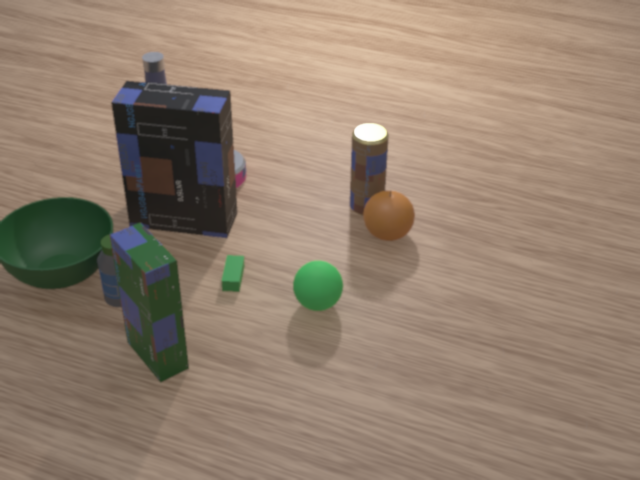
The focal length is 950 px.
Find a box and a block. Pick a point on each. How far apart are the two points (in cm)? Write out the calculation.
Box: at (150, 301), depth ≈ 107.4 cm
Block: at (233, 273), depth ≈ 129.0 cm
Gap across the image ≈ 7.8 cm
Depth gap = 129.0 − 107.4 = 21.6 cm
Distance = √(gap across the image² + depth gap²) = √(7.8² + 21.6²) = 23.0 cm
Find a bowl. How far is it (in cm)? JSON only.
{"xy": [54, 241], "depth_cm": 135.0}
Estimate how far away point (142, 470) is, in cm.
105.3
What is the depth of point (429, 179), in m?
1.50
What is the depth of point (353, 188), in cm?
140.3
